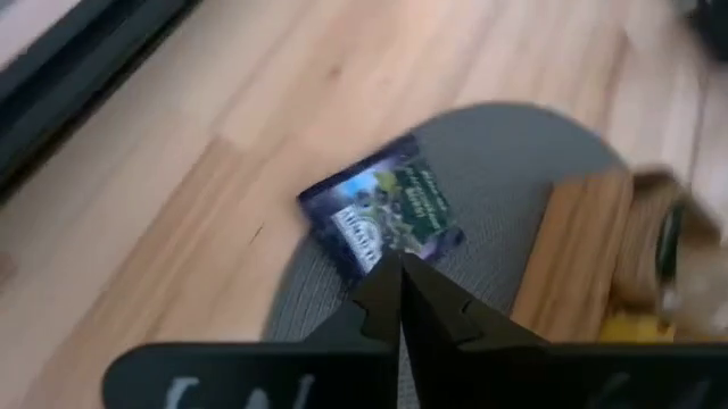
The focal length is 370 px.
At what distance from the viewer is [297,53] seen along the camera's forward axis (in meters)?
0.18

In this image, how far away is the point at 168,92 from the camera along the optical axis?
0.491 ft

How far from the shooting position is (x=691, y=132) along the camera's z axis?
36.8 centimetres

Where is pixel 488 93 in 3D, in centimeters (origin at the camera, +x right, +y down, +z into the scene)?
(7.9, -7.4, 23.7)

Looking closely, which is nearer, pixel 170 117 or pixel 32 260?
pixel 32 260

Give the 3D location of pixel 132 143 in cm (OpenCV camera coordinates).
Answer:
(-9.1, -2.5, 14.1)

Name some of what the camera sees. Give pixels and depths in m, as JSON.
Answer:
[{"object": "blue sachet", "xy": [381, 216], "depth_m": 0.182}]

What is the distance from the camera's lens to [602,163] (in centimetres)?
28.5

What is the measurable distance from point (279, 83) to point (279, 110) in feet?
0.04

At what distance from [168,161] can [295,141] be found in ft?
0.18

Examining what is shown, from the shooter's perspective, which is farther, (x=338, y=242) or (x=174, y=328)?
(x=338, y=242)

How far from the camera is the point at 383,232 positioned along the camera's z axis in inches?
7.10

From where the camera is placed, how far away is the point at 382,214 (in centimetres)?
18.2

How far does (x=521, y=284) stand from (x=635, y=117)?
212 millimetres

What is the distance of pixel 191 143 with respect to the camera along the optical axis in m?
0.15

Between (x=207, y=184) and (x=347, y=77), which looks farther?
(x=347, y=77)

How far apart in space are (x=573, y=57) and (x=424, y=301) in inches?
11.63

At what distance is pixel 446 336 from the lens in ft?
0.20
